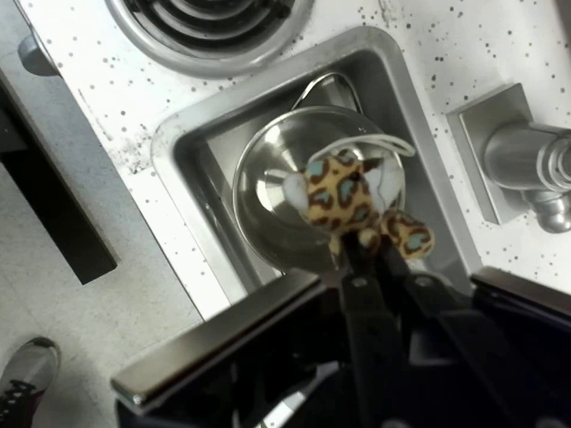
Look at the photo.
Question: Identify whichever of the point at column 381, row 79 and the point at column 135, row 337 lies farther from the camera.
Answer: point at column 135, row 337

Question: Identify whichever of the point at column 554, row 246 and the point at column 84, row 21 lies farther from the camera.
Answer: point at column 554, row 246

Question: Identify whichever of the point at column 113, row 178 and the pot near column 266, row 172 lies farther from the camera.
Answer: point at column 113, row 178

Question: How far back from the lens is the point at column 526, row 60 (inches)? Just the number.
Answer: 12.1

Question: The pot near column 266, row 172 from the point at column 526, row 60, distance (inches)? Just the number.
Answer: 8.0

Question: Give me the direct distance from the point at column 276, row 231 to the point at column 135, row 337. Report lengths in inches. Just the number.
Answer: 27.9

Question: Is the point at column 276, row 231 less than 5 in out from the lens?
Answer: No

